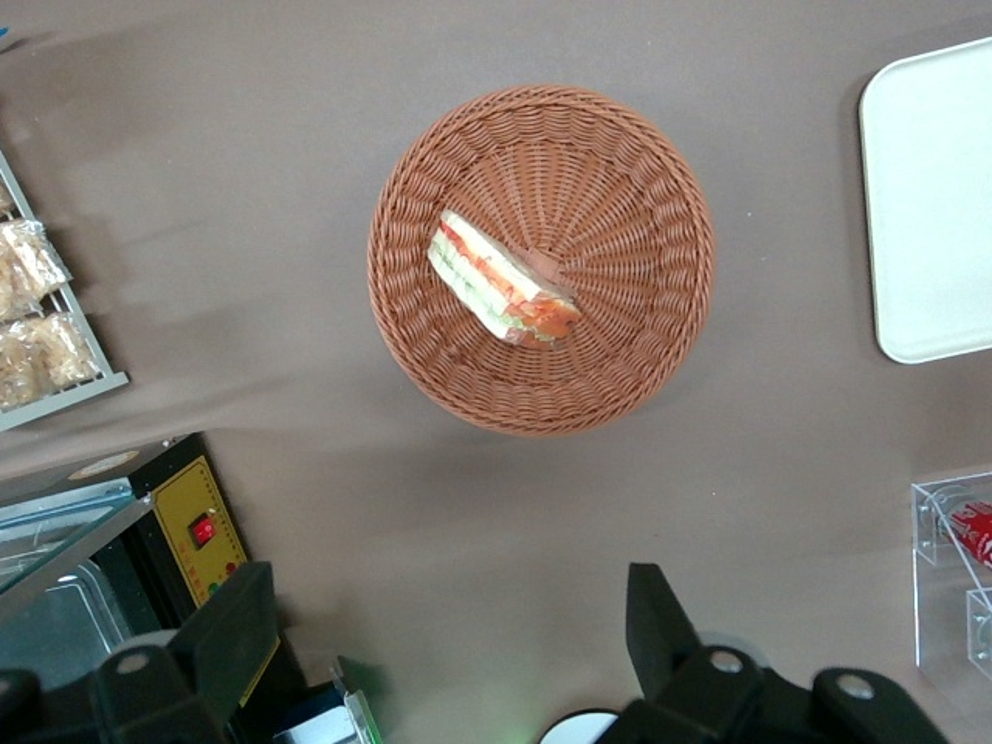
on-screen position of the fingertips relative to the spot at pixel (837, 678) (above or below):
Above.
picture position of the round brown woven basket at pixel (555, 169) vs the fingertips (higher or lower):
Higher.
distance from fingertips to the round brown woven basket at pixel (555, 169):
43.9 cm.
